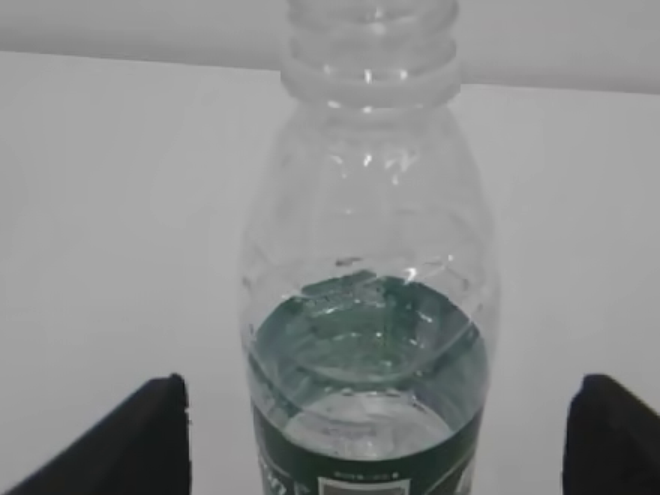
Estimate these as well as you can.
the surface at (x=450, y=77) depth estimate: 0.496 metres
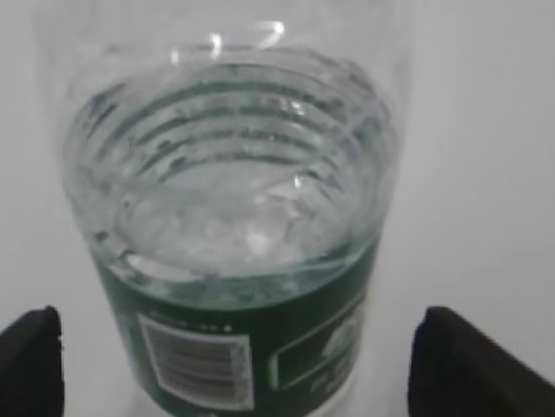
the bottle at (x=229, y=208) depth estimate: 0.225 metres
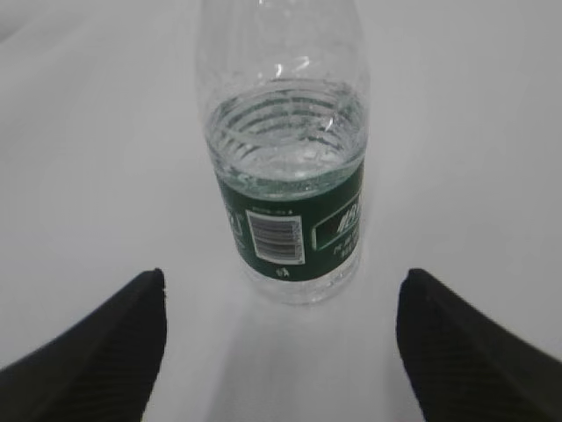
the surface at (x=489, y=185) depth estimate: 0.249 metres
